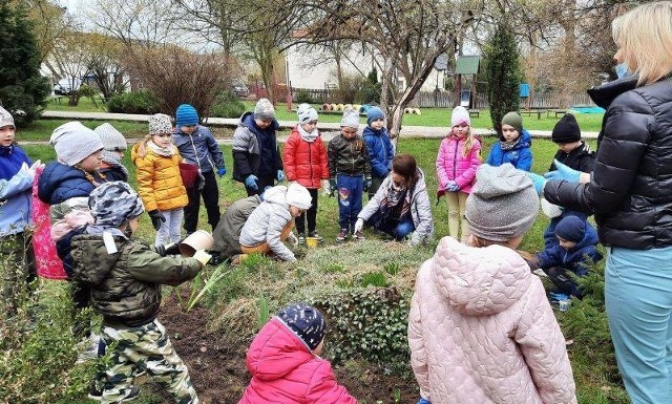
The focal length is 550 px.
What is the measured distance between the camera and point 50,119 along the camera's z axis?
18.3 m

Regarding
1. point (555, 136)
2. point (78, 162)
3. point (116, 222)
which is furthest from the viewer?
point (555, 136)

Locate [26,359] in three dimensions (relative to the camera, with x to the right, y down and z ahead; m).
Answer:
(-1.30, 0.66, 2.31)

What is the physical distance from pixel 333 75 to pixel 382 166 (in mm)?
30616

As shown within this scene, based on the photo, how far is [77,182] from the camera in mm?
3260

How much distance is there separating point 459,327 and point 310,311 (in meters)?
0.65

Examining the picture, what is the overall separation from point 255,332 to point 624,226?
2523mm

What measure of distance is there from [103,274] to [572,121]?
4042mm

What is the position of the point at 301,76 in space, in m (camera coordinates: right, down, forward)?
(-3.07, -11.33, 49.44)

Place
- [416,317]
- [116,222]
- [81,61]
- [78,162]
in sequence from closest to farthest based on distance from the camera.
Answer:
[416,317]
[116,222]
[78,162]
[81,61]

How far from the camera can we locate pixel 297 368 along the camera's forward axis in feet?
6.99

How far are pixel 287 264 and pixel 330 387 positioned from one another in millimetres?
2689

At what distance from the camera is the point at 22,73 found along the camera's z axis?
14.7 m

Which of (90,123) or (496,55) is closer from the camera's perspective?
(496,55)

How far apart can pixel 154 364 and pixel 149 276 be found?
0.52 m

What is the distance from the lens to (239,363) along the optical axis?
3678 millimetres

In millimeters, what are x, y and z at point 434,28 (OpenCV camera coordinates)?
(1721, -3036, 9633)

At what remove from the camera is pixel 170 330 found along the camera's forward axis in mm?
4172

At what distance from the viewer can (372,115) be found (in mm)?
6820

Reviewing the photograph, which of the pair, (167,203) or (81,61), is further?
(81,61)

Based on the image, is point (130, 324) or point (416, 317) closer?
point (416, 317)

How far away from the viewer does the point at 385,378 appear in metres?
3.44

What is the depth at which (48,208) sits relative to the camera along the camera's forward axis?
11.6 ft
